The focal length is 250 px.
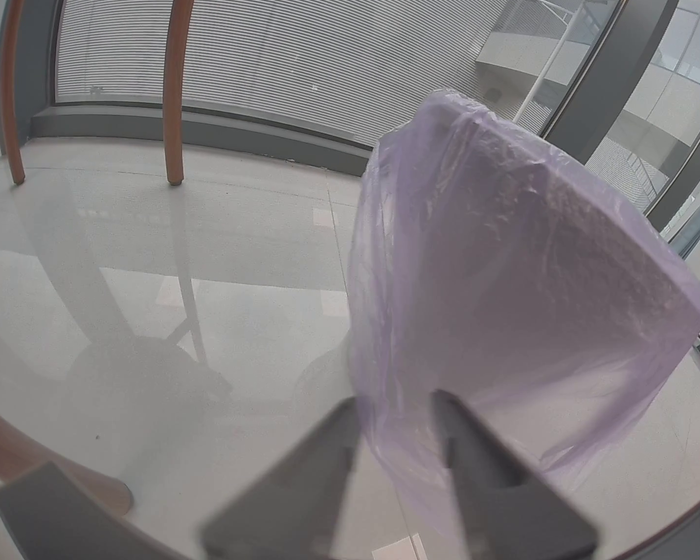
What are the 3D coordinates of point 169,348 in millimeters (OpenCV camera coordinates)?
(-169, 64, 211)

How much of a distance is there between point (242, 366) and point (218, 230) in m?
0.193

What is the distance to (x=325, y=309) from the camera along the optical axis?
0.297 metres

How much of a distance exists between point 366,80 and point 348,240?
0.418 meters

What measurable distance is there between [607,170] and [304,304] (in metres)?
1.357

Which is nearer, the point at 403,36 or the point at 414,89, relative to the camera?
the point at 403,36

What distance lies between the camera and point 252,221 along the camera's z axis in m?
0.357

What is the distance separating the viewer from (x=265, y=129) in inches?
18.94

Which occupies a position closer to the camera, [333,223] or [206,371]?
[206,371]

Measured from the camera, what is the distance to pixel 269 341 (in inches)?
9.85

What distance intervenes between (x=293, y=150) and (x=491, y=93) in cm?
55.1

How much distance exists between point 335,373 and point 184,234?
0.257m

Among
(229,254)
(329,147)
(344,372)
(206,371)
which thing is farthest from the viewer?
(329,147)

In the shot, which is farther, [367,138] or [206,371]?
[367,138]

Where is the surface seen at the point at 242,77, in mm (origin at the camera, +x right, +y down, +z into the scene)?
(-256, -437, 448)

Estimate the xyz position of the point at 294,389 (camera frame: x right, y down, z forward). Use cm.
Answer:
(-5.3, 10.1, 22.5)

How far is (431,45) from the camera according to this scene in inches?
16.94

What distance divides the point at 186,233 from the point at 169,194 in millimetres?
98

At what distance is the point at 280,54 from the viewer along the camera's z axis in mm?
431

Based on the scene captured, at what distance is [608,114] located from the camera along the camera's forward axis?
384 mm

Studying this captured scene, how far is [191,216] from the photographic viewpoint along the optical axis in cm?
32.6

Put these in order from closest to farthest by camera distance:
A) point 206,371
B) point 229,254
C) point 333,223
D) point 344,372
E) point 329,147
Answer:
point 206,371, point 344,372, point 229,254, point 333,223, point 329,147

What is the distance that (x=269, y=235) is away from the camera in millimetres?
349
